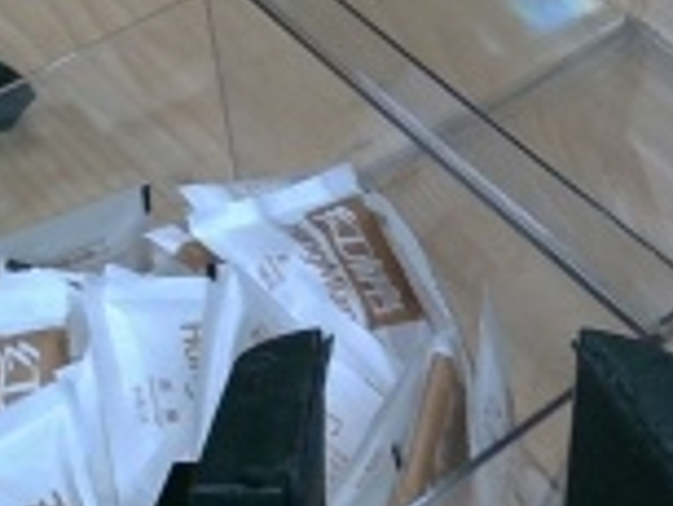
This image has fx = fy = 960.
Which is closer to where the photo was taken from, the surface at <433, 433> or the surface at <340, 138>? the surface at <433, 433>
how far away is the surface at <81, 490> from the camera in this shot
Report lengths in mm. About 196mm from the camera.
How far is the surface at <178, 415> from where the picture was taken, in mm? 213mm, roughly.
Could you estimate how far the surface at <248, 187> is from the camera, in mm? Close to 280mm.
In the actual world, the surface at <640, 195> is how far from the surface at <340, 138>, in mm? Just about 142mm.
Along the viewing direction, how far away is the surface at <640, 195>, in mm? Roughly 337mm.
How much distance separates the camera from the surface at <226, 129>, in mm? The depth is 305mm.
